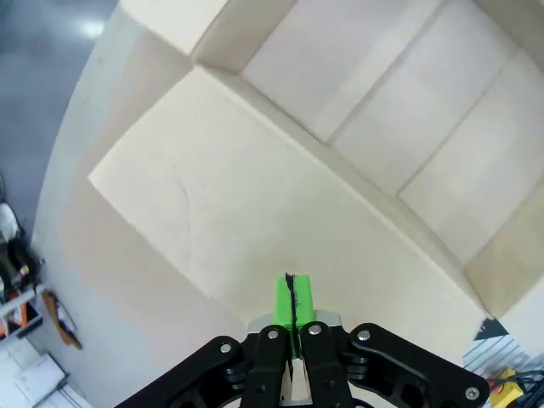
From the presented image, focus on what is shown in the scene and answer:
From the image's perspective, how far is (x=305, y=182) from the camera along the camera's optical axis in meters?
0.228

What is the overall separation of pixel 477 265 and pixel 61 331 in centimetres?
294.7

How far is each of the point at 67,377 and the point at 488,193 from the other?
12.731 ft

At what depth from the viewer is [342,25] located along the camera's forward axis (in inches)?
11.11

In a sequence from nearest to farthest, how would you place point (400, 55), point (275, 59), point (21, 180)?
point (400, 55), point (275, 59), point (21, 180)

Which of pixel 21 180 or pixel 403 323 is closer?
pixel 403 323

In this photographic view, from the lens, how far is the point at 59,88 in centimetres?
150.1

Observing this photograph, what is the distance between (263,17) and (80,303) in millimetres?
2409

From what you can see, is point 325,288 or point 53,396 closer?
point 325,288

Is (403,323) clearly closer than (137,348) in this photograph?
Yes

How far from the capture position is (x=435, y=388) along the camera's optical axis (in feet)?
0.237

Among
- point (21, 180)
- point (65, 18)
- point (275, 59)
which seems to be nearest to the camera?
point (275, 59)

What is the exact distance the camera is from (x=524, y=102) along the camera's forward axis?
0.244 m

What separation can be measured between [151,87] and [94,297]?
149.0 cm

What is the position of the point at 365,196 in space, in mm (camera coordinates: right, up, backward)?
(76, 9, -239)

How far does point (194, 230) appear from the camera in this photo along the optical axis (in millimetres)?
201

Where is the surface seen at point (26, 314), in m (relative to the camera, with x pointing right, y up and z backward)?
(-2.290, -1.006, -2.103)

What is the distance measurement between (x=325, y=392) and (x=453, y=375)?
0.042 meters

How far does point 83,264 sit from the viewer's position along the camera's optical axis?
70.91 inches

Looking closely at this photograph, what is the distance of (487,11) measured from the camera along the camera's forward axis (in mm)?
225

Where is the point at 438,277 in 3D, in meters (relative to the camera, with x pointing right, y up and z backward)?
(0.138, -0.058, -0.225)

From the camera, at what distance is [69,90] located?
147.7 centimetres

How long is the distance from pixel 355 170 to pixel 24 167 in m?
2.472
